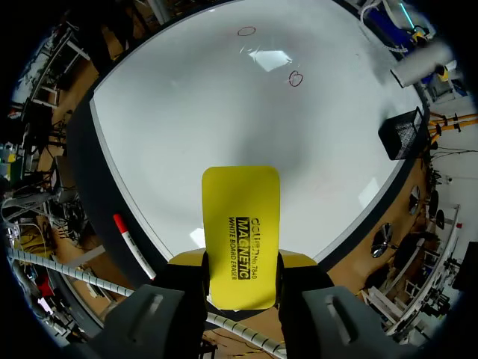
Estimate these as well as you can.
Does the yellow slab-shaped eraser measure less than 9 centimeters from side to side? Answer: yes
